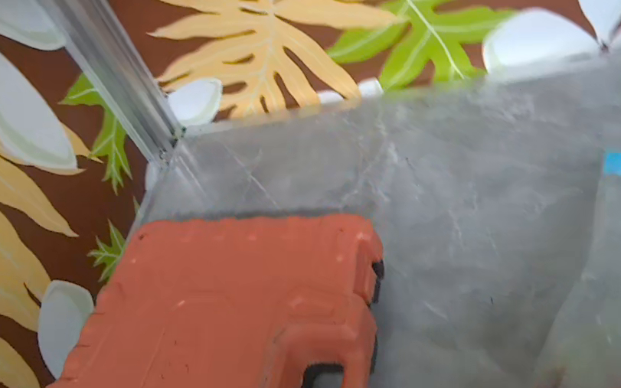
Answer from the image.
Pixel (315,44) or pixel (33,325), which one's closer?
Pixel (33,325)
Pixel (586,217) or pixel (34,59), which one's closer?
Pixel (586,217)
How far away from the viewer does pixel (260,19) sit? [meters]
0.501 meters
distance camera pixel (348,122)
[meters]
0.495 meters
How far off is pixel (488,33) from pixel (33,325)? [meters]
0.456 meters
